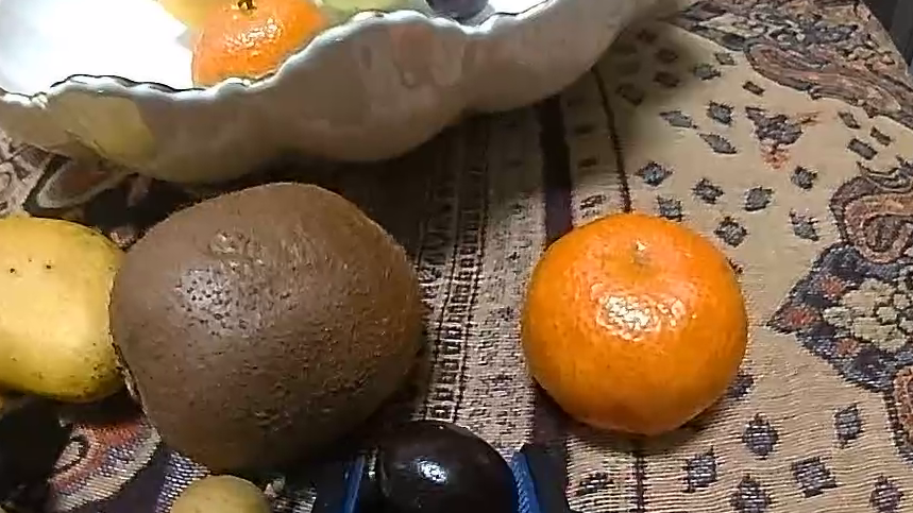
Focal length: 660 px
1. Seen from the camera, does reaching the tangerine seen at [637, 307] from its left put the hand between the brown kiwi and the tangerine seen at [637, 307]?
Yes
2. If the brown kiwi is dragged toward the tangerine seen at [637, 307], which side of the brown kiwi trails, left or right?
Left
